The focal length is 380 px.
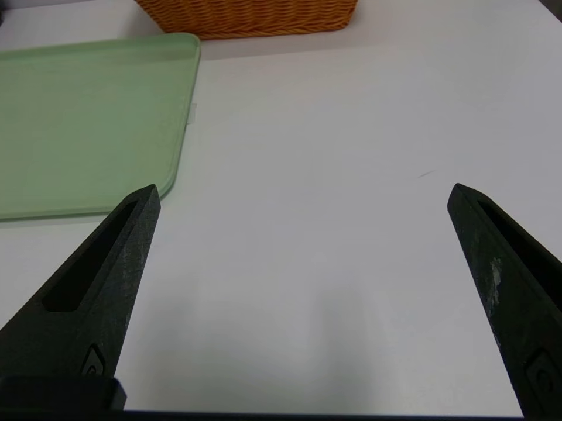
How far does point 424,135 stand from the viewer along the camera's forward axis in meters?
0.320

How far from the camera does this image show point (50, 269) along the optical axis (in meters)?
0.267

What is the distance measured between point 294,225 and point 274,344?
8.6cm

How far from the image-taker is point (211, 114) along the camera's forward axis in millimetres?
360

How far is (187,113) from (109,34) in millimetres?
222

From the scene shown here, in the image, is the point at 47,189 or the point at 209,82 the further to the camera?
the point at 209,82

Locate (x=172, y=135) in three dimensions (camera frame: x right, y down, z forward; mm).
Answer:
(-100, -69, 344)

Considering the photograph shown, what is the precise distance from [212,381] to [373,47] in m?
0.360

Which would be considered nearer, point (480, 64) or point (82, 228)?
point (82, 228)

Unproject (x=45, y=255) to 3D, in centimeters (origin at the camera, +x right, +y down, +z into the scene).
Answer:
(-17.5, 3.4, 27.6)

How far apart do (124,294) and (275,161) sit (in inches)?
9.25

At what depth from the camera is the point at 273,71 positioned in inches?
15.56

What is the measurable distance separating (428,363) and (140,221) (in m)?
0.181

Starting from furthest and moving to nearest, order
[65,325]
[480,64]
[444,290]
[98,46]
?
1. [98,46]
2. [480,64]
3. [444,290]
4. [65,325]

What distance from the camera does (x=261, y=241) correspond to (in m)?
0.269

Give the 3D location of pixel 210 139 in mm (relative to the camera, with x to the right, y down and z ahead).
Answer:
(-63, -64, 339)

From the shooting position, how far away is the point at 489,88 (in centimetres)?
35.1

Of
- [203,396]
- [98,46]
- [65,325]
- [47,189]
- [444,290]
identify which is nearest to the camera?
[65,325]

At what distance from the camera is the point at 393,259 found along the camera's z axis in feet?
0.825

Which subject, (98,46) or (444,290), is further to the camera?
(98,46)

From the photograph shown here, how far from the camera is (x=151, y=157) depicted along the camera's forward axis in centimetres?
32.8

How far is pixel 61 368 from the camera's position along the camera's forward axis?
6.0 cm
